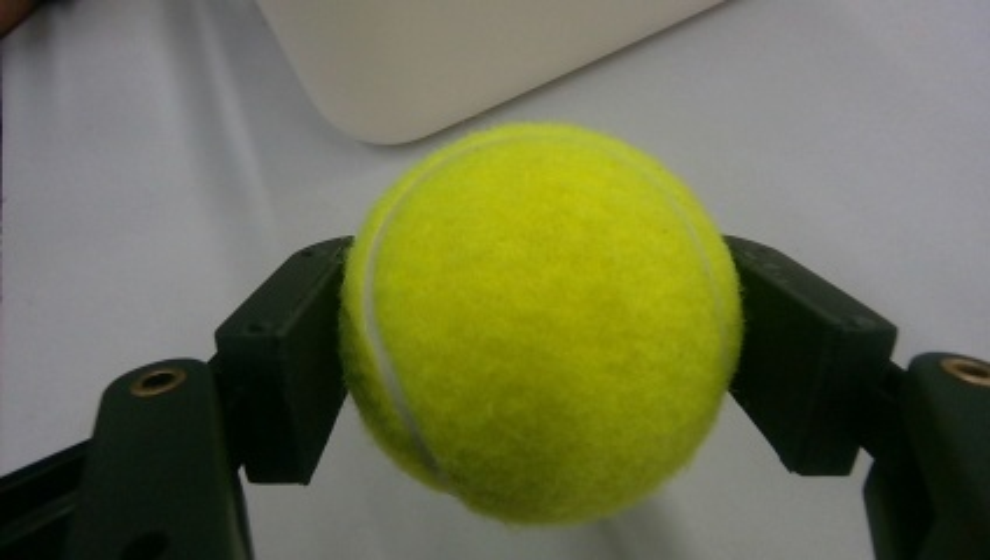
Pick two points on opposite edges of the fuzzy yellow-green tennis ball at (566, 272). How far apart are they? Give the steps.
Physical span: about 6.1 cm
Edges: (446, 489), (635, 150)
Apparent span = sqrt((635 - 446)^2 + (489 - 150)^2) = 388 px
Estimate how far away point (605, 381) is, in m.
0.072
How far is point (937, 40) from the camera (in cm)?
21.5
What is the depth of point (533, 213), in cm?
7.4
